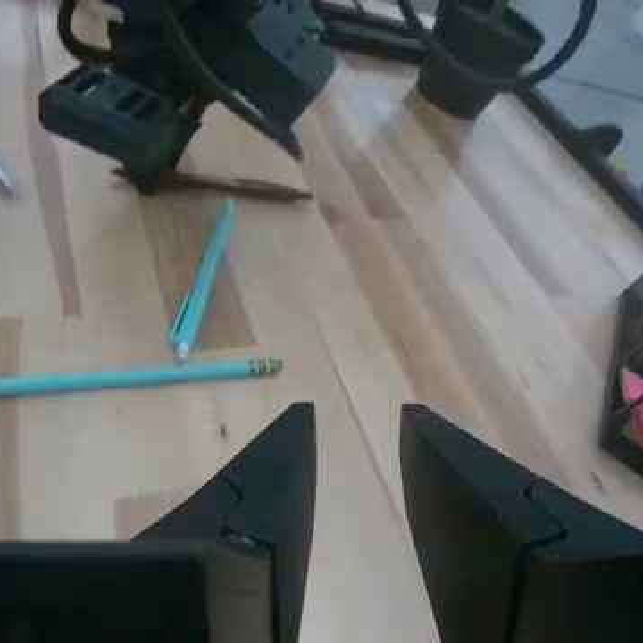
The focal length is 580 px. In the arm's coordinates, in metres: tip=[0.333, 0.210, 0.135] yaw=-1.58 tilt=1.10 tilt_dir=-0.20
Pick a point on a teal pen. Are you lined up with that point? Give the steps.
Teal pen: at (192, 311)
Going straight down, the gripper lands at: (185, 622)
Error right in the image ≈ -0.017 m
Error up in the image ≈ 0.156 m
Image right, in the arm's axes = (cos(yaw), sin(yaw)) = (cos(-1.58), sin(-1.58)) = (-0.009, -1.000)
Image up, in the arm's axes = (-sin(yaw), cos(yaw)) = (1.000, -0.009)
Move = error right · image right + error up · image up = -0.017 · (-0.009, -1.000) + 0.156 · (1.000, -0.009) = (0.156, 0.016) m
New position = tip + move = (0.333, 0.210) + (0.156, 0.016) = (0.489, 0.226) m
Distance to move = √(0.156² + 0.016²) = 0.157 m
Lined up (within 0.02 m)? 0.157 ≥ 0.02, so no
